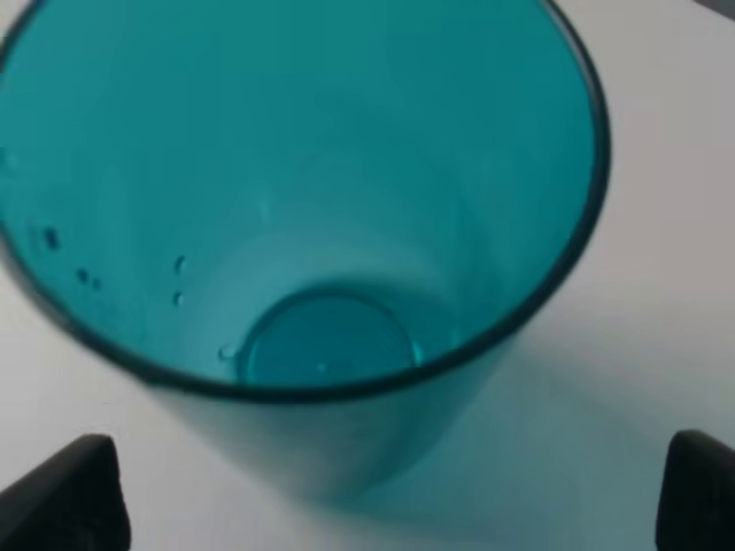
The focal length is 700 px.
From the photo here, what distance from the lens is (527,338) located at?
0.659 ft

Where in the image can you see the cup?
(301,219)

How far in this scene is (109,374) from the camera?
184mm

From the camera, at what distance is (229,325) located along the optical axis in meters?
0.191
